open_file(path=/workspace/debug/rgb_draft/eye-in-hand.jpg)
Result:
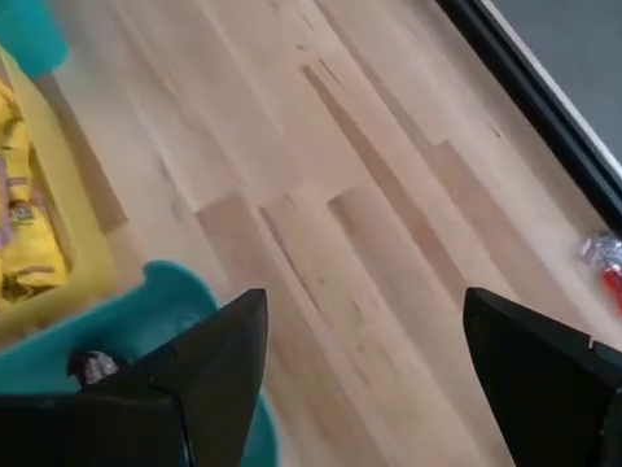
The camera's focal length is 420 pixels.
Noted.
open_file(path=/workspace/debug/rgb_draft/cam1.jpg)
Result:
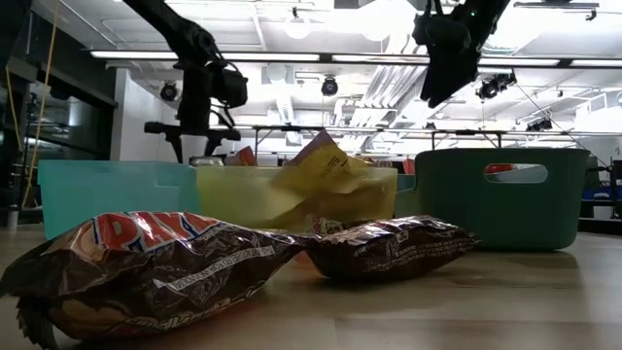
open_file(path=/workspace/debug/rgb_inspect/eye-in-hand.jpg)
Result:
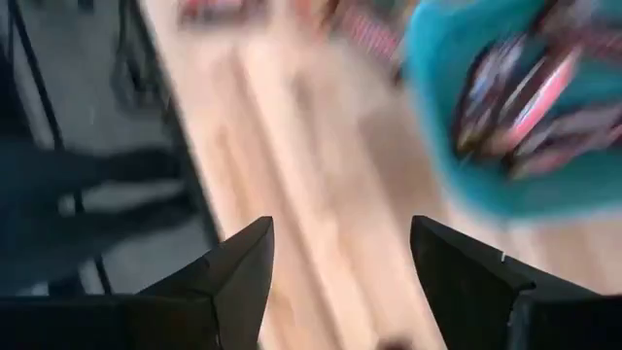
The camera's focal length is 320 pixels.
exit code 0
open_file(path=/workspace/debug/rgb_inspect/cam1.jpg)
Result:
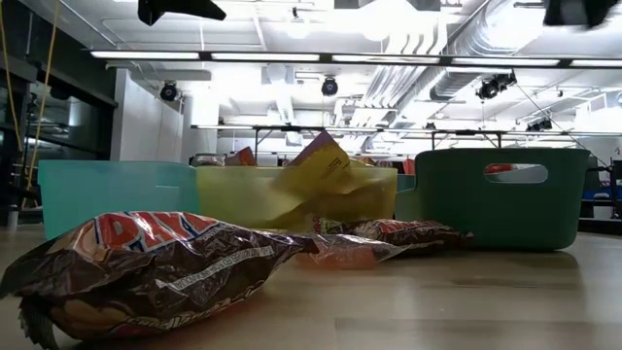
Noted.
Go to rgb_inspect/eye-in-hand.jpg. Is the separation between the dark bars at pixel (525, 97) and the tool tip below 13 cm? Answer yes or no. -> No
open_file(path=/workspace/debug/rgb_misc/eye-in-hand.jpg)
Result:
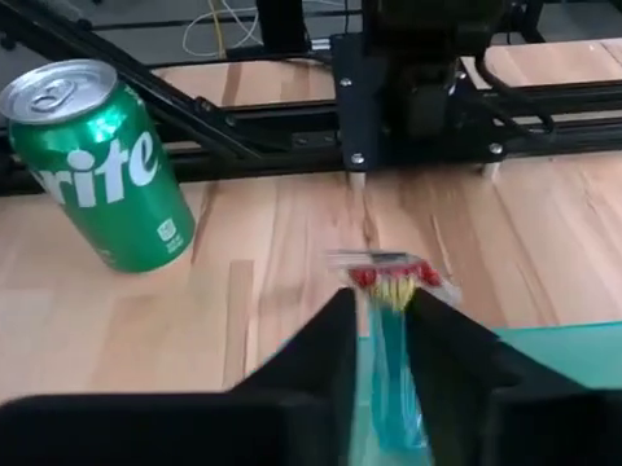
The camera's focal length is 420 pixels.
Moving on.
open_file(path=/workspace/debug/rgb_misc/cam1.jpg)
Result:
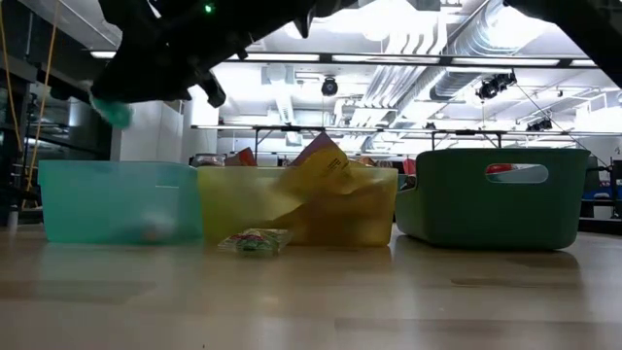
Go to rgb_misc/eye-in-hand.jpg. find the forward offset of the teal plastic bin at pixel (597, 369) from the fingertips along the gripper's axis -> About 5.8 cm along the axis.
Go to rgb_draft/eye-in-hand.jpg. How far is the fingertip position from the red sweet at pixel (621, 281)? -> The gap is 29.8 cm.
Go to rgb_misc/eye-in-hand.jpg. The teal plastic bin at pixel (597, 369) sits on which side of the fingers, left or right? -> The teal plastic bin at pixel (597, 369)? right.
